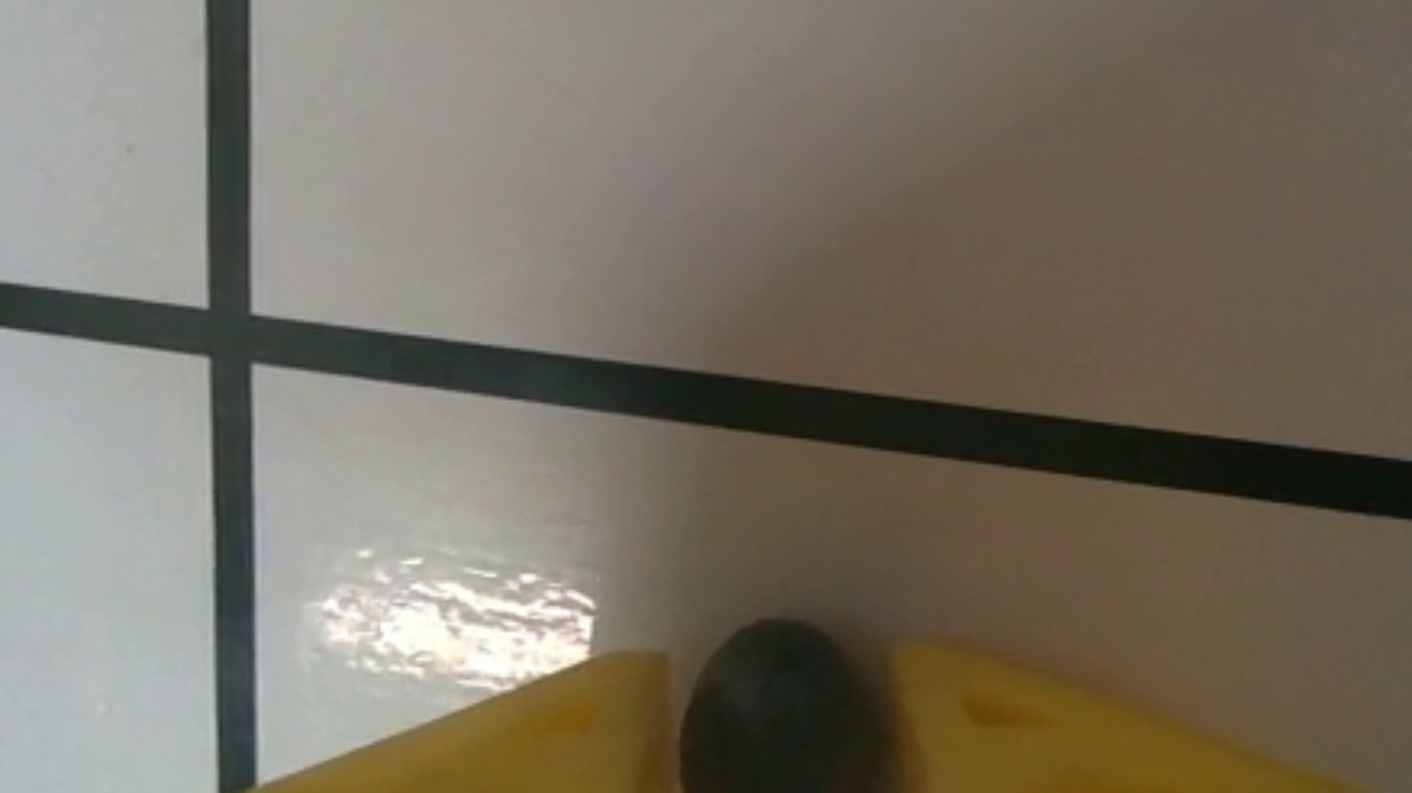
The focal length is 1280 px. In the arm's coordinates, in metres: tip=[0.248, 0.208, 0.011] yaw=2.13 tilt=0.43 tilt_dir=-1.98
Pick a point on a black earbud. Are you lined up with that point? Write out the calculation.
Black earbud: pixel (778, 739)
Where the gripper would land: (781, 715)
Error right in the picture ≈ 0.001 m
Error up in the picture ≈ -0.001 m
Picture right, in the arm's axes = (cos(yaw), sin(yaw)) = (cos(2.13), sin(2.13)) = (-0.531, 0.848)
Picture up, in the arm's axes = (-sin(yaw), cos(yaw)) = (-0.848, -0.531)
Move = error right · picture right + error up · picture up = 0.001 · (-0.531, 0.848) + (-0.001) · (-0.848, -0.531) = (0.000, 0.001) m
Goal = tip + move = (0.248, 0.208) + (0.000, 0.001) = (0.248, 0.209) m
Length of the move = √(0.000² + 0.001²) = 0.001 m
Lined up (within 0.02 m)? 0.001 < 0.02, so yes
